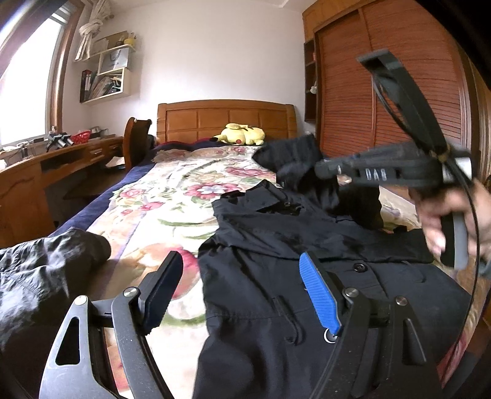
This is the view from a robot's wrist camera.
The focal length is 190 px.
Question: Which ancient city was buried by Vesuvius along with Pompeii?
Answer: Herculaneum

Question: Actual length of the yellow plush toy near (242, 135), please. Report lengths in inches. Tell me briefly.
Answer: 15.1 in end to end.

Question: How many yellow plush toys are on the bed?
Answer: One

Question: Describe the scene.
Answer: A bedroom with a bed under a flowered cover, where a dark garment is spread out. A wooden desk and chair stand on the left by a window, and a tall wooden wardrobe is on the right. Black gripper jaws are in the foreground, and a hand holds another black device on the right.

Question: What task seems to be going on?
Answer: Handling or folding clothing

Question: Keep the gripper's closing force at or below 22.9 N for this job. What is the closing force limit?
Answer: The closing force limit is 22.9 N.

